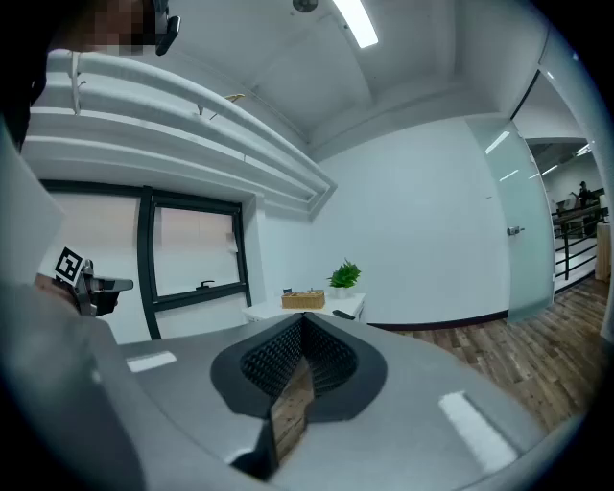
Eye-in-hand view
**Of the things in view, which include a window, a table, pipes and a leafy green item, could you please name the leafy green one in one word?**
Plant

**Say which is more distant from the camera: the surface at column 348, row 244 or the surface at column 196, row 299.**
The surface at column 348, row 244.

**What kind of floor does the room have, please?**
Wood-look plank flooring

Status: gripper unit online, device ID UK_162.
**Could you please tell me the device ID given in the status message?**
The device ID is UK_162.

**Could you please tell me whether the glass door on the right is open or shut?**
Open

